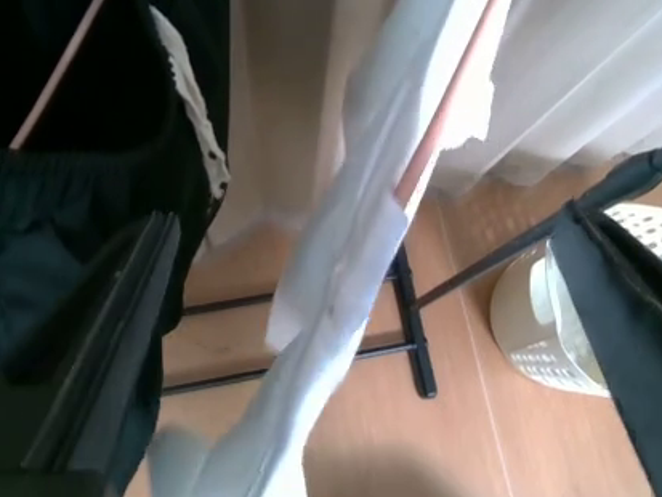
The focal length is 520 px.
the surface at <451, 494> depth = 111.5cm.
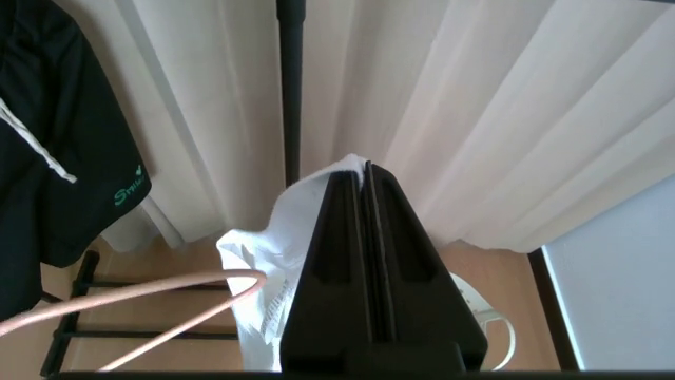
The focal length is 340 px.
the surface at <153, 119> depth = 66.1cm.
